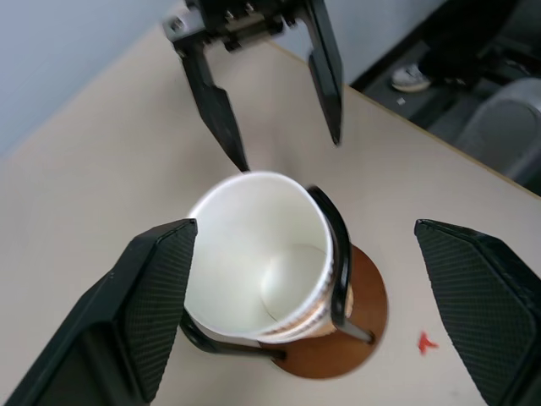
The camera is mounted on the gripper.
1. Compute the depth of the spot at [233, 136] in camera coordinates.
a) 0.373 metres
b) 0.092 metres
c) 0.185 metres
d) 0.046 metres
c) 0.185 metres
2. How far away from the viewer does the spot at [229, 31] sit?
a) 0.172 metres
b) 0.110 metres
a) 0.172 metres
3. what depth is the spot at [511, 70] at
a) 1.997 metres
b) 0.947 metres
b) 0.947 metres
